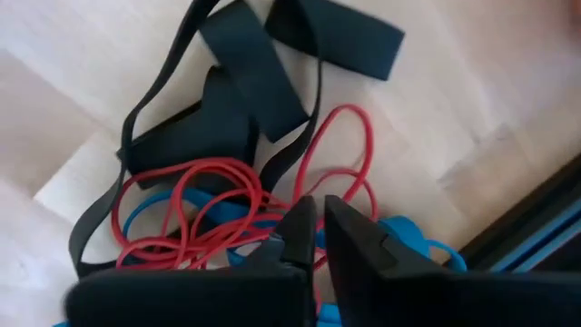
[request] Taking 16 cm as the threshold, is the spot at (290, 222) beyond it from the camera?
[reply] No
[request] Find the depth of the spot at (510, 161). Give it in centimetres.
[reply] 16.3 cm
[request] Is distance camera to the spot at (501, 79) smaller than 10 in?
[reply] Yes
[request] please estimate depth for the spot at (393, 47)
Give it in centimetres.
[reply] 13.1 cm
